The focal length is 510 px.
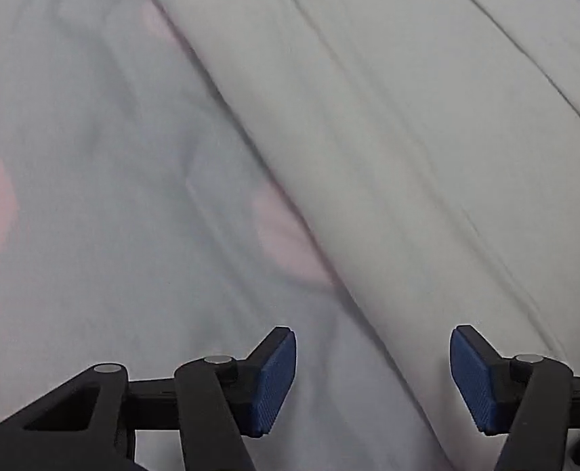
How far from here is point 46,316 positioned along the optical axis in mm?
182

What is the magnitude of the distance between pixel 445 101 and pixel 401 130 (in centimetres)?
4.2

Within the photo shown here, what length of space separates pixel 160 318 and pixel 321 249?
7.2 cm

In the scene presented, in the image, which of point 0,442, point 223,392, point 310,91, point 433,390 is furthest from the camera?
point 310,91

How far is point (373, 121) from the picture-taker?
0.251m

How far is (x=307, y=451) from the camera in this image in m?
0.174

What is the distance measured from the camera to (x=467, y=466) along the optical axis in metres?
0.179

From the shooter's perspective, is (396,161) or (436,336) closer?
(436,336)

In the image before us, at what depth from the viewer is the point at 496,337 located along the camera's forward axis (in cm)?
20.8

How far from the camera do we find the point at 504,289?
0.724 ft

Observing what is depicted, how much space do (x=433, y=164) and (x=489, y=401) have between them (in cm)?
16.9

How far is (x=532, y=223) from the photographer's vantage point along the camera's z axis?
24.2cm

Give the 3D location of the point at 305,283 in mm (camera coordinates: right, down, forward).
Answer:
(6, 19, 204)

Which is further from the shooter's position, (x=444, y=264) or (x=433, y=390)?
(x=444, y=264)

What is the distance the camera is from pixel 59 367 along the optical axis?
0.175 m

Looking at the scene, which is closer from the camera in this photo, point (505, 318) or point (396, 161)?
point (505, 318)

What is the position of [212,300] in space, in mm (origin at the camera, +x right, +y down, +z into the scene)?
(-30, 25, 194)

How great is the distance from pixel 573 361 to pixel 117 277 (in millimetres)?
209

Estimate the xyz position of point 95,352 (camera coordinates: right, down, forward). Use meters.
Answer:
(-0.075, 0.044, 0.179)

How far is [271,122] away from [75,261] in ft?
0.361

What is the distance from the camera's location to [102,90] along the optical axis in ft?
0.752

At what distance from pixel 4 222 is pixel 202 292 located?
95 millimetres

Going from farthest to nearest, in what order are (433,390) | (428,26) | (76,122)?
(428,26) > (76,122) > (433,390)
